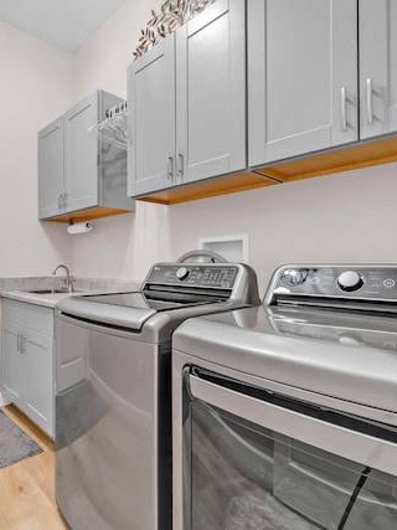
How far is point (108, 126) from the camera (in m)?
2.039
